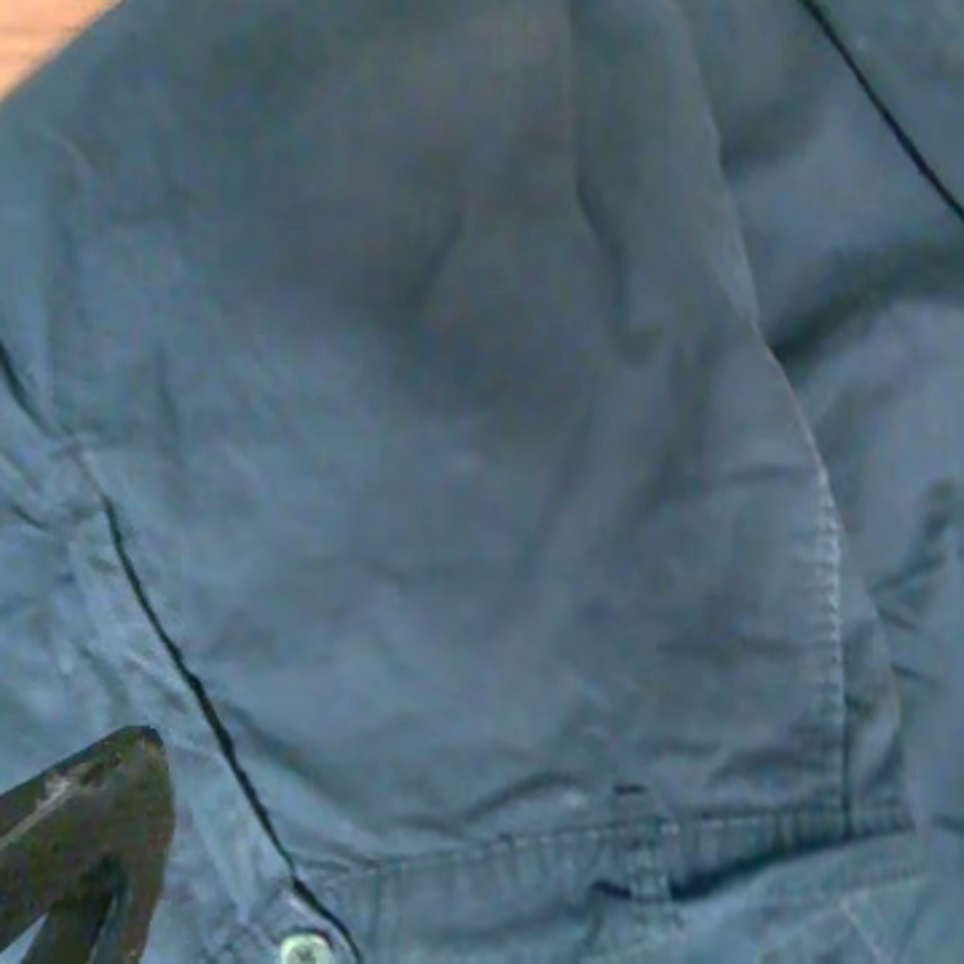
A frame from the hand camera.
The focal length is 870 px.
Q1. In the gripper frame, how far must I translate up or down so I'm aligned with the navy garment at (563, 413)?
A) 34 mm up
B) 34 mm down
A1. B

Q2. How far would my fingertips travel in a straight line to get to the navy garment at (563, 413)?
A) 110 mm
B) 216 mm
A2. B

